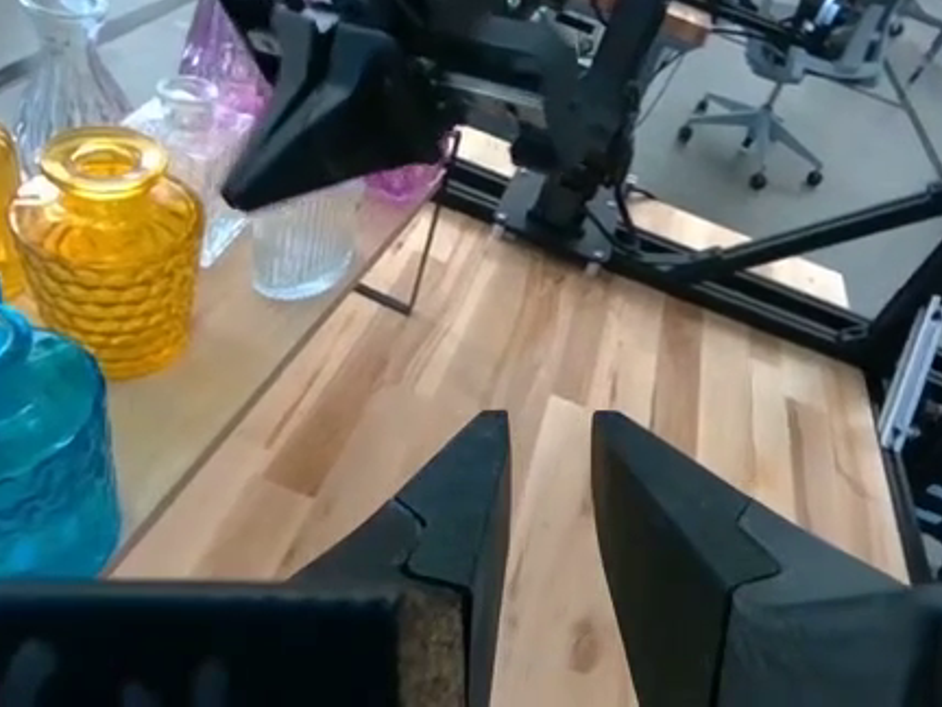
If they were exactly equal in size, which would fill less of the frame: the yellow vase at (105,217) or the ribbed pink vase at (216,60)? Answer: the ribbed pink vase
A shout from the camera bounces off each object. Which of the ribbed pink vase at (216,60) or the yellow vase at (105,217) sends its echo back quicker? Answer: the yellow vase
If you covered the right half of this photo with your hand, would most of the ribbed pink vase at (216,60) still be visible? Answer: yes
